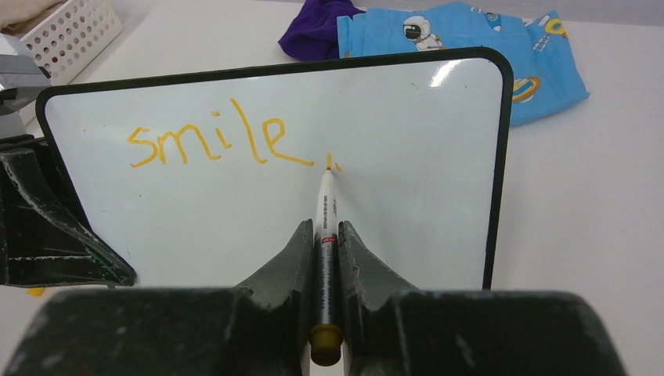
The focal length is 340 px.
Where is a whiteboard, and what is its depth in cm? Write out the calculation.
Position in the image: (196, 205)
Edge pixels: (63, 168), (502, 168)
Size in the image = 502 − 63 = 439 px
Physical size ≈ 29.4 cm
Depth = focal length × physical size ÷ size in the image = 340 × 29.4 ÷ 439 = 22.8 cm
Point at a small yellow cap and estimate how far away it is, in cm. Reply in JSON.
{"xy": [326, 334], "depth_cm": 9.0}
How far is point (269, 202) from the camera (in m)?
0.230
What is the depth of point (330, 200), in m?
0.173
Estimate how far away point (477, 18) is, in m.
0.443
